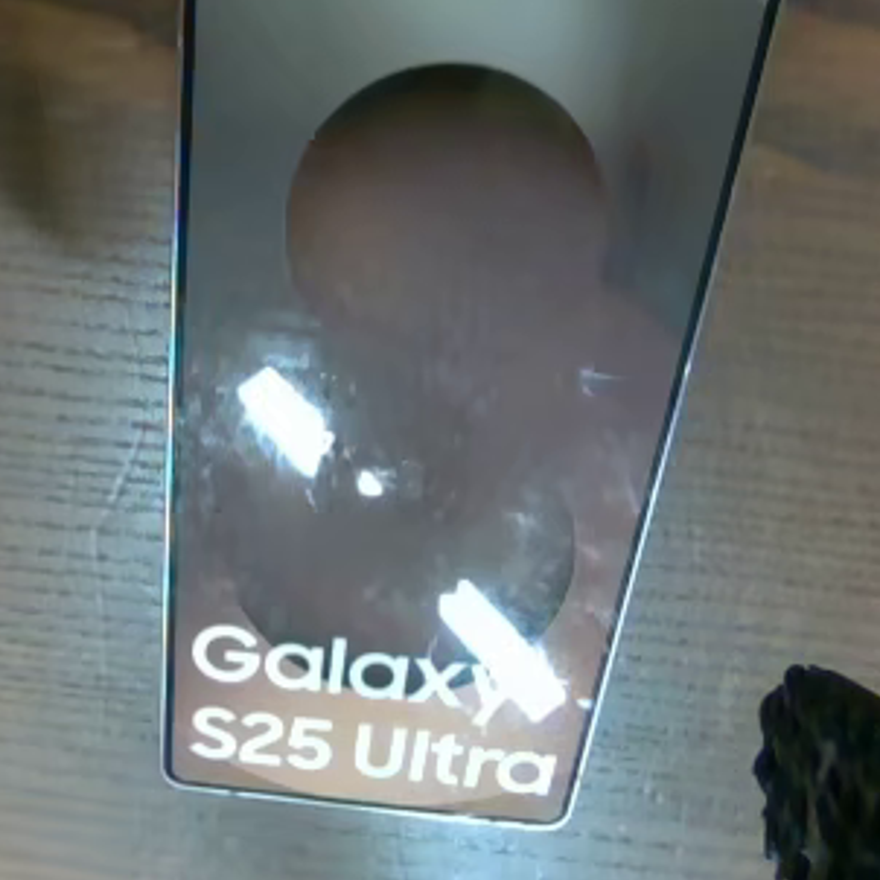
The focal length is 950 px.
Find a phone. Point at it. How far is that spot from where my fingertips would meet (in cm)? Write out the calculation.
Where the fingertips would meet: pixel (313, 720), depth ≈ 9.5 cm
Phone: pixel (479, 24), depth ≈ 13.1 cm
Ahead = object depth - fingertip depth = 13.1 - 9.5 = 3.6 cm
Right of the fingertips ≈ 2.3 cm
Down from the fingertips ≈ -8.4 cm
Total distance = √(ahead² + right² + down²) = √(3.6² + 2.3² + (-8.4)²) = 9.4 cm
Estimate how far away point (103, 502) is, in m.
0.164
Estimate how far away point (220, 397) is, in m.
0.148
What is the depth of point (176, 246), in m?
0.144
